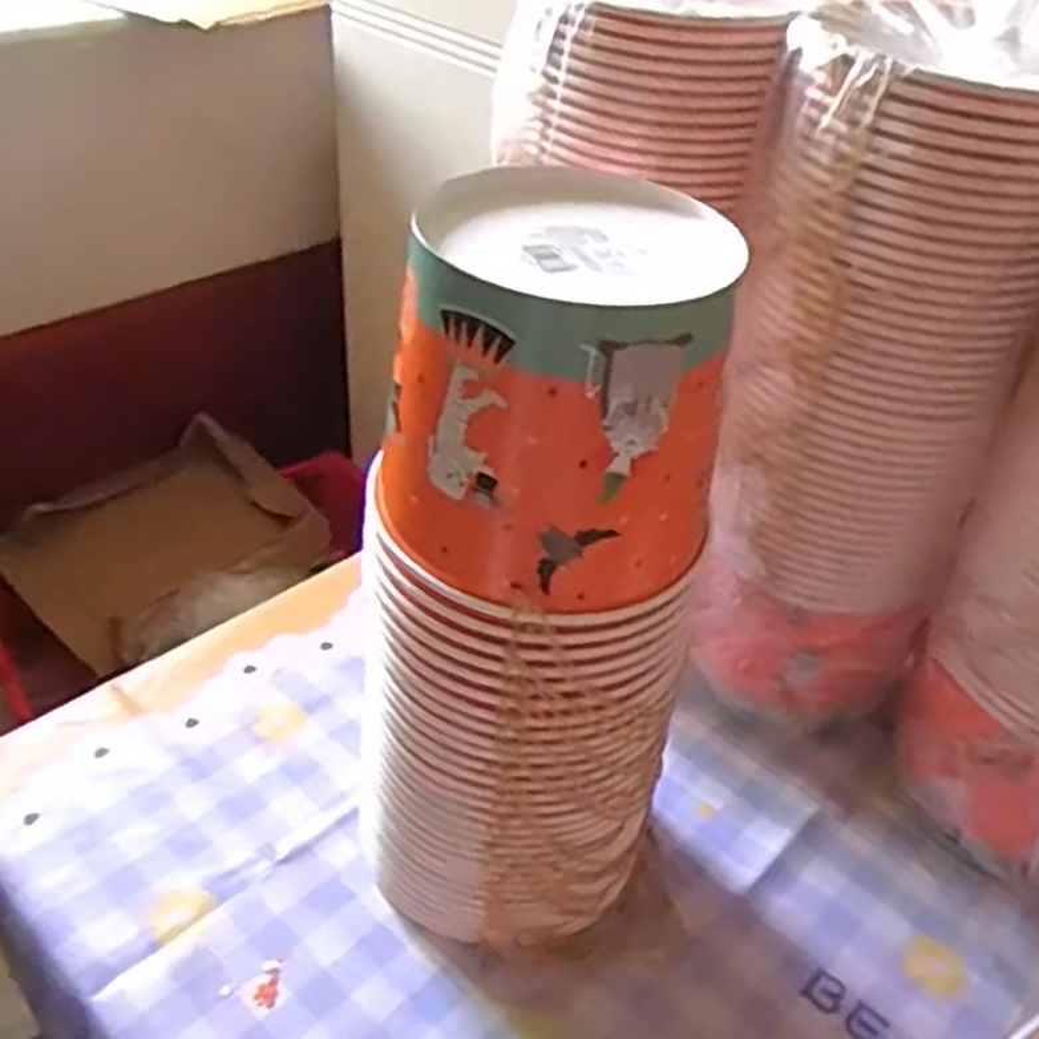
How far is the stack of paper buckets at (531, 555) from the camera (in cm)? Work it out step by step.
Edge pixels: (581, 167), (471, 943)
Physical size ~ 38.2 cm
Size in pixels = sqrt((581 - 471)**2 + (943 - 167)**2) = 784 px
Focal length ~ 1030 px
Depth = focal length * physical size / size in pixels = 1030 * 38.2 / 784 = 50.2 cm
